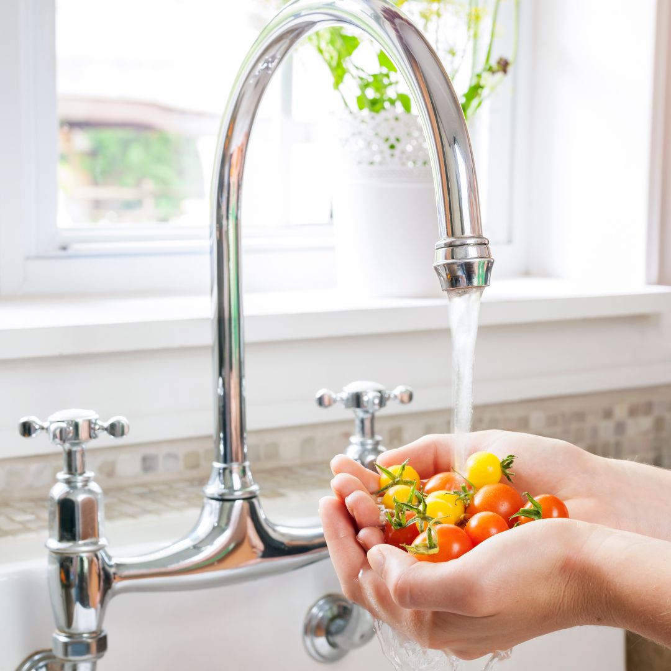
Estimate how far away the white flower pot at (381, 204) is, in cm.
119.4
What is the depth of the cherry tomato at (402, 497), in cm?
75.1
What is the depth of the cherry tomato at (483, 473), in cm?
79.4
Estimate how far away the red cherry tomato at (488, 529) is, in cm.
70.5
